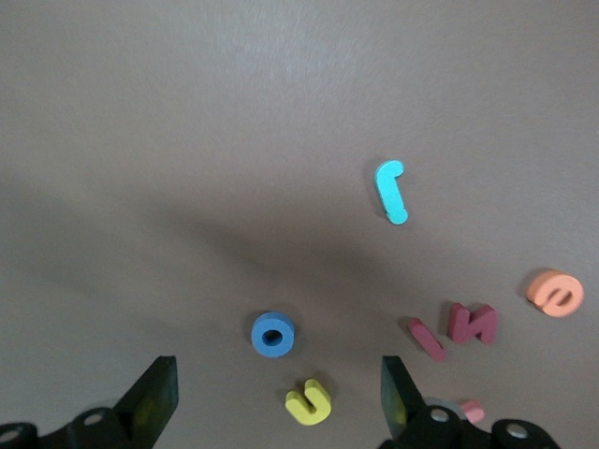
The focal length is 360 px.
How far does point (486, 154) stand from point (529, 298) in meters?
0.088

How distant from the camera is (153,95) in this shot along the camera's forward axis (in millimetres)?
182

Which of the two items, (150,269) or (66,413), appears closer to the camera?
(150,269)

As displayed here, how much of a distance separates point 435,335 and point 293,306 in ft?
0.285

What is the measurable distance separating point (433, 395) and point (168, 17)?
0.847 feet

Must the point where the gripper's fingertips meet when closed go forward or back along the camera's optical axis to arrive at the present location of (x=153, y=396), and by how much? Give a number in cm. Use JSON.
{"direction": "back", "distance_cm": 3.7}

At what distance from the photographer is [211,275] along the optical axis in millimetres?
205

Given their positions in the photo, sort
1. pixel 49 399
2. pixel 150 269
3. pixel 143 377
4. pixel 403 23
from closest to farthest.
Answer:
pixel 143 377 → pixel 403 23 → pixel 150 269 → pixel 49 399

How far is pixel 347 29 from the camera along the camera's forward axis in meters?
0.174

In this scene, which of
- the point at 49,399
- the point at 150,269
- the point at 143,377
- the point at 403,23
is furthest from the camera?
the point at 49,399

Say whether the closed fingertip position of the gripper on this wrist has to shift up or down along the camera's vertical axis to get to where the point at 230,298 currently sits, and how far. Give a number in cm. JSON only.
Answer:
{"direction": "up", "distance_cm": 2.2}

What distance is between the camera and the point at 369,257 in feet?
0.665

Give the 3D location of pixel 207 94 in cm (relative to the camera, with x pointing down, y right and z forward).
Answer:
(-6.7, -4.8, 18.1)

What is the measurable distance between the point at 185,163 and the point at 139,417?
0.120 metres

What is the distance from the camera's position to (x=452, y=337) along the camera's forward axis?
210 mm

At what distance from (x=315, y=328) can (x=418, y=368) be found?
69 mm

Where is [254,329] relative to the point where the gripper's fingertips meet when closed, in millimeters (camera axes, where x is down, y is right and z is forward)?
(-4, -17, 43)

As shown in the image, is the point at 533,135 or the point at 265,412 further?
the point at 265,412

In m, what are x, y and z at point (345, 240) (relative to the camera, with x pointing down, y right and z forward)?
(0.007, 0.024, 0.200)

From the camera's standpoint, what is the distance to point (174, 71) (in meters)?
0.179

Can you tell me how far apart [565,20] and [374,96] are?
0.318ft

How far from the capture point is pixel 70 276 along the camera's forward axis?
0.672 ft

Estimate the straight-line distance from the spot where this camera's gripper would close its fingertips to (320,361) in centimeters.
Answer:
6.1

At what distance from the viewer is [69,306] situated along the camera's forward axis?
209mm

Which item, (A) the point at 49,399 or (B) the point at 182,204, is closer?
(B) the point at 182,204

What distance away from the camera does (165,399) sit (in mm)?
138

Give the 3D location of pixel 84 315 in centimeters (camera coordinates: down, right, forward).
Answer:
(5.1, -12.7, 21.1)
